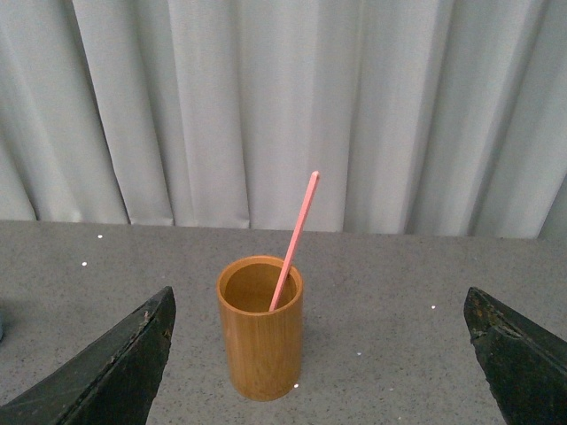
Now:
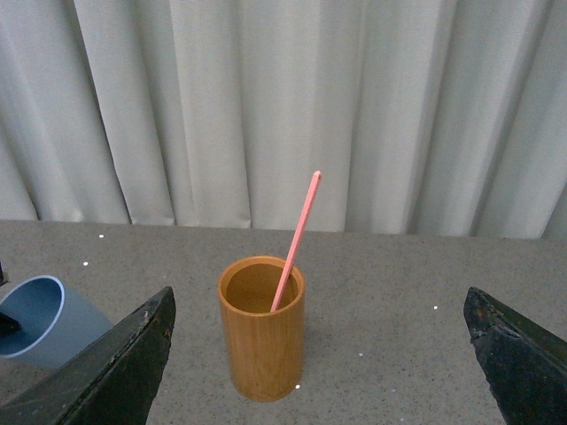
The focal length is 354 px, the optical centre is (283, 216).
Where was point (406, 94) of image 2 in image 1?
[403, 94]
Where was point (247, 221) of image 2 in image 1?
[246, 221]
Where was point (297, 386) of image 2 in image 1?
[295, 385]
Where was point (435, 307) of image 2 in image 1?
[433, 307]
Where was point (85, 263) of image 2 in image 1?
[84, 263]
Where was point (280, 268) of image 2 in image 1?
[278, 268]
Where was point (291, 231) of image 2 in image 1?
[290, 231]
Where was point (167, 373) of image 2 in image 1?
[167, 372]
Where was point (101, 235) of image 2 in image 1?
[100, 236]
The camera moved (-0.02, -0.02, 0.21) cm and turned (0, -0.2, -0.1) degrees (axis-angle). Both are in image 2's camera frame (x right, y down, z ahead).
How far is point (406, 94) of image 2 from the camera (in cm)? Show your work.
In image 1: (403, 94)
Lens distortion: small
With the camera's turn undone = (403, 94) rotated by (0, 0.2, 0.1) degrees = (405, 94)
Shift in x = 405 - 406 = -1 px, too small to triangulate
Depth by eye: about 52.4 cm
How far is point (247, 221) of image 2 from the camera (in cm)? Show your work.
In image 1: (246, 221)
Lens distortion: small
With the camera's turn undone = (246, 221) rotated by (0, 0.2, 0.1) degrees = (247, 221)
Shift in x = 247 - 247 = 0 px, too small to triangulate
Depth by eye: about 64.5 cm
